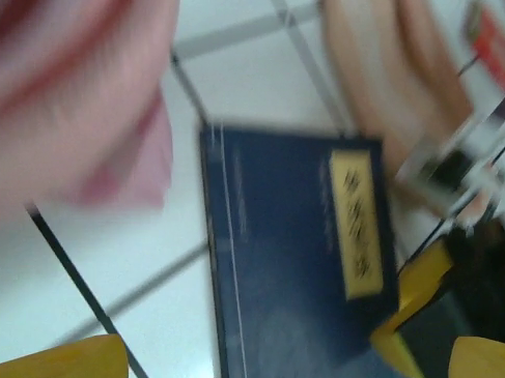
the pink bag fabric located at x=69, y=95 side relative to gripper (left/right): left
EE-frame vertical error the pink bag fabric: up by 4.6 centimeters
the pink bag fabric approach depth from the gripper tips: 6.6 centimeters
